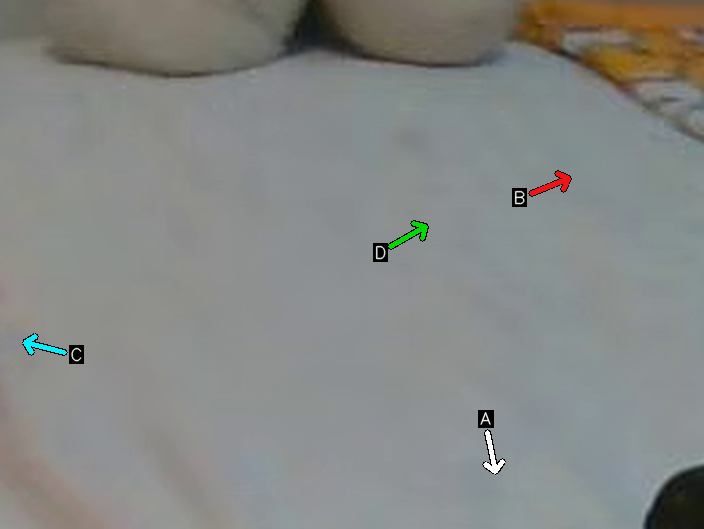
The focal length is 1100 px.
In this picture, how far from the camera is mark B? 34.8 inches
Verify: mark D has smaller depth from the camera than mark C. nope
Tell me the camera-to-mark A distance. 19.2 inches
